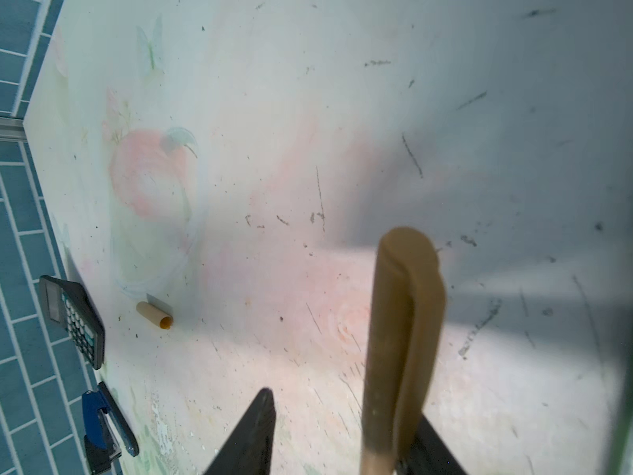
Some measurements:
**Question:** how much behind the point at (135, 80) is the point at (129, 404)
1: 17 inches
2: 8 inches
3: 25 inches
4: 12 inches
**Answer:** 2: 8 inches

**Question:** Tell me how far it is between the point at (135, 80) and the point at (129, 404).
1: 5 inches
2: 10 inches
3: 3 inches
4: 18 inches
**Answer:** 4: 18 inches

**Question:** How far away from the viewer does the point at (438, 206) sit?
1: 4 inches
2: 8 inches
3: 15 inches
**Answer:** 1: 4 inches

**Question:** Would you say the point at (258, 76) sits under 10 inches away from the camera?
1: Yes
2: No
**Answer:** 1: Yes

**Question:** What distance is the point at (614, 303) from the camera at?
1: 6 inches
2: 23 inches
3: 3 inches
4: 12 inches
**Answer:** 3: 3 inches

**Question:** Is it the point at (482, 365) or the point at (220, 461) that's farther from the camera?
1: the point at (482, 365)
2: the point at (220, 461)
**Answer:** 1: the point at (482, 365)

